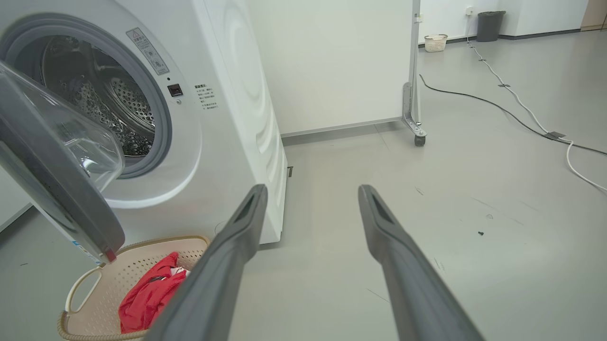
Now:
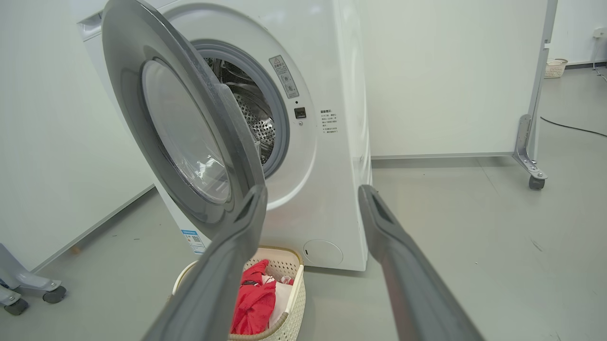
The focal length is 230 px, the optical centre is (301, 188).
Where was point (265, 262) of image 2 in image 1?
[174, 255]
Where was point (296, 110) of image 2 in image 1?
[170, 87]
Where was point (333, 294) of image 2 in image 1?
[253, 269]
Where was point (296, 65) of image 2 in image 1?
[155, 37]
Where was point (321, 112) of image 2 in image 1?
[196, 88]
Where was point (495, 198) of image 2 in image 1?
[389, 158]
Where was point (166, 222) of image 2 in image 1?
[63, 236]
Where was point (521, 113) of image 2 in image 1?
[404, 82]
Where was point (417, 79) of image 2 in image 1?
[312, 54]
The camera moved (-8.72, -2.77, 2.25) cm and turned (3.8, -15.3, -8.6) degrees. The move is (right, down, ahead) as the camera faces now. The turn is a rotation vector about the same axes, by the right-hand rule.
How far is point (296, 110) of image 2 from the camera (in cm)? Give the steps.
Same point in image 1: (170, 87)
Lens distortion: small
Corrected for the turn = (170, 87) rotated by (-3.8, 15.3, 8.6) degrees = (257, 101)
Shift in x = 257 - 296 = -39 px
Pixels from centre = 257 - 301 = -44 px
Depth = (focal length × move right - pixels from centre × move ahead) / shift = (230 × (-8.72) - (-44) × 2.25) / (-39) = (-2005.6 - (-99)) / (-39) = -1906.6 / (-39) = 48.9 cm
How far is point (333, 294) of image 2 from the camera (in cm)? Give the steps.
Same point in image 1: (253, 269)
Lens distortion: small
Corrected for the turn = (253, 269) rotated by (-3.8, 15.3, 8.6) degrees = (302, 281)
Shift in x = 302 - 333 = -31 px
Pixels from centre = 302 - 301 = 1 px
Depth = (focal length × move right - pixels from centre × move ahead) / shift = (230 × (-8.72) - 1 × 2.25) / (-31) = (-2005.6 - 2.25) / (-31) = -2007.85 / (-31) = 64.8 cm
